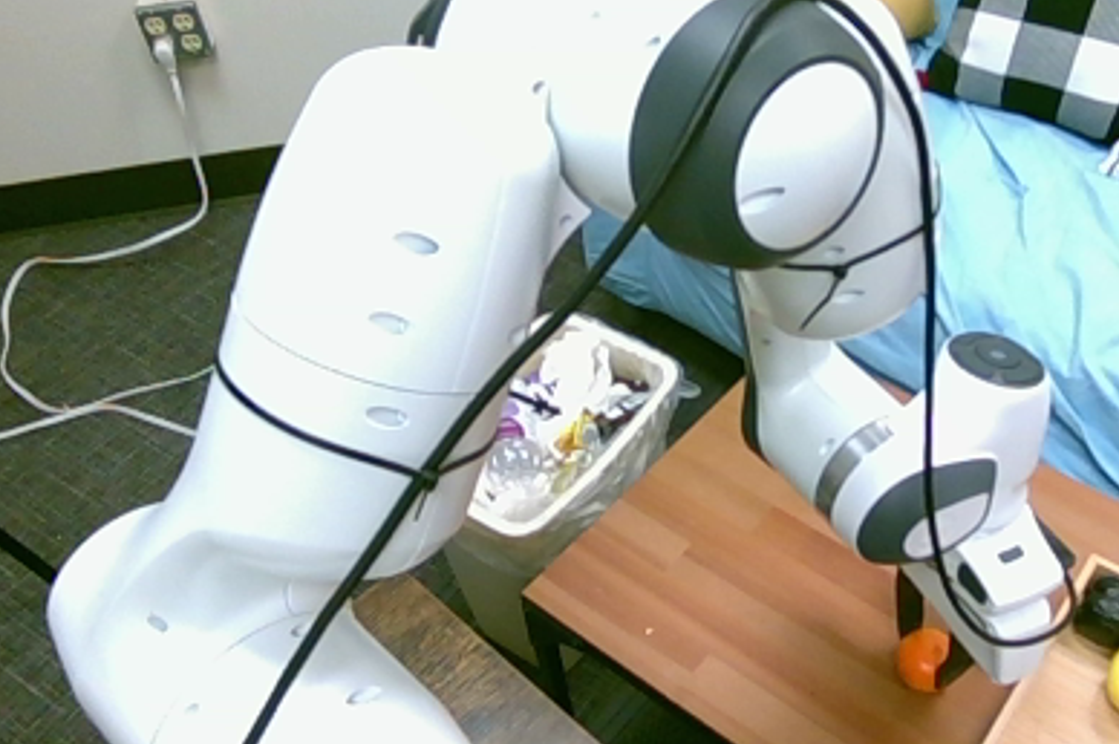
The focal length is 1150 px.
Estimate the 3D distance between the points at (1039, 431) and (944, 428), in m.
0.08
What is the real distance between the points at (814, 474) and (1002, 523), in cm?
15.6
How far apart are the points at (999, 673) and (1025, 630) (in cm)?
4.3
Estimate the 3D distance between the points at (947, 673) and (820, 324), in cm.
46.2
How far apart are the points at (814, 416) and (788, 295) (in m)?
0.20
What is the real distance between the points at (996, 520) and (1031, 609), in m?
0.07
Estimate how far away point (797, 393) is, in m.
0.80
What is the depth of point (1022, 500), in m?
0.84
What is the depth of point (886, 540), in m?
0.75
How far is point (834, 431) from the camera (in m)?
0.78
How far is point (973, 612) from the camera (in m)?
0.87
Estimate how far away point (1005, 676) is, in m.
0.86
